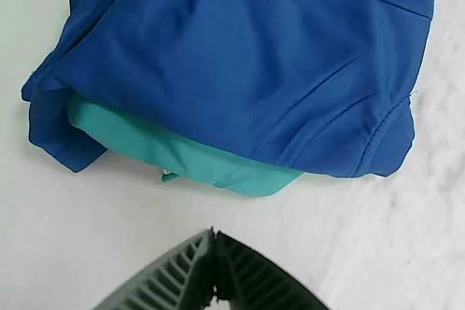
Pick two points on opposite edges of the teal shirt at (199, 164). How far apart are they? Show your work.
Actual span ≈ 13.7 cm
Edges: (69, 120), (276, 191)
Apparent span = √((276 − 69)² + (191 − 120)²) = 219 px
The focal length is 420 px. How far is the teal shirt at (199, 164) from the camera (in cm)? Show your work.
Depth = focal length × actual span / apparent span = 420 × 13.7 / 219 = 26.3 cm
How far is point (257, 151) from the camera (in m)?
0.256
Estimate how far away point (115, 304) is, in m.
0.094
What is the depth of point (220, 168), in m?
0.266
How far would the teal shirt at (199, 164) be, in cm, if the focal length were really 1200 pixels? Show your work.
Depth = focal length × actual span / apparent span = 1200 × 13.7 / 219 = 75.1 cm
